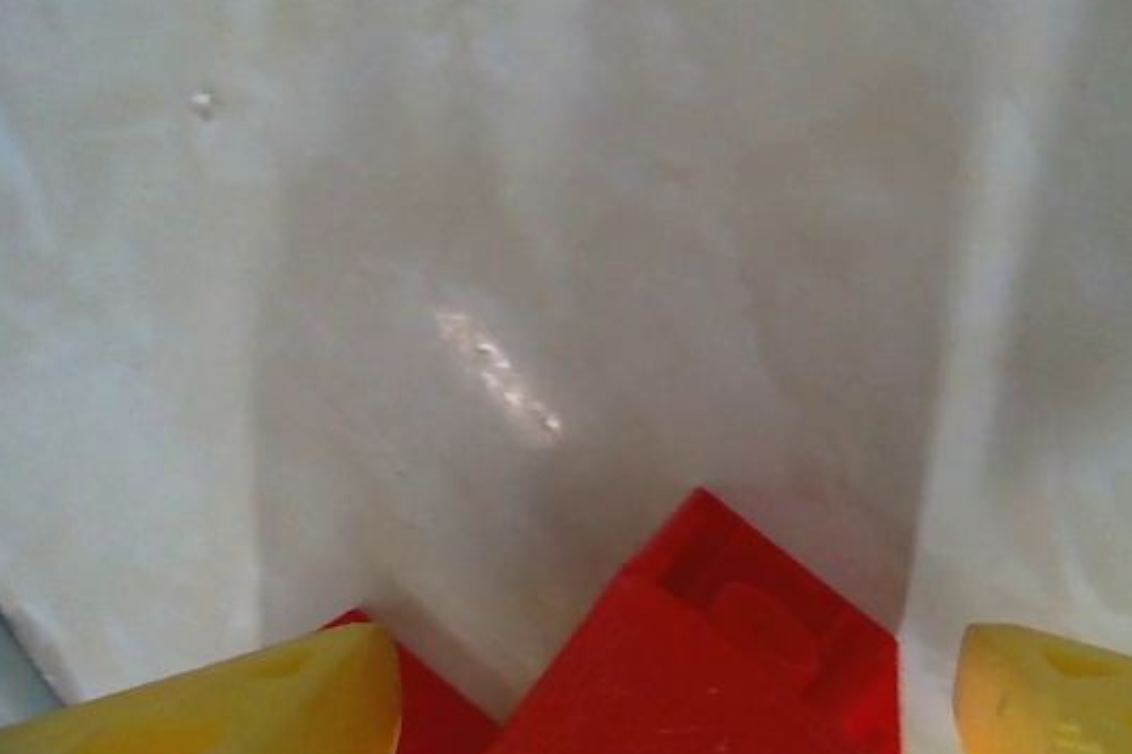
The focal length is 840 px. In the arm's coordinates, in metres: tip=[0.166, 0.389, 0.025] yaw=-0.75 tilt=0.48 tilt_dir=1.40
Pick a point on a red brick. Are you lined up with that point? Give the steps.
Red brick: at (695, 735)
Spot straight below the gripper: (679, 666)
Gap right in the image ≈ 0.006 m
Gap up in the image ≈ 0.000 m
Image right, in the arm's axes = (cos(yaw), sin(yaw)) = (cos(-0.75), sin(-0.75)) = (0.732, -0.682)
Image up, in the arm's axes = (-sin(yaw), cos(yaw)) = (0.682, 0.732)
Move = gap right * image right + gap up * image up = 0.006 * (0.732, -0.682) + 0.000 * (0.682, 0.732) = (0.004, -0.004) m
Goal = tip + move = (0.166, 0.389) + (0.004, -0.004) = (0.170, 0.385) m
Length of the move = sqrt(0.004^2 + (-0.004)^2) = 0.006 m
Lined up (within 0.02 m)? 0.006 < 0.02, so yes
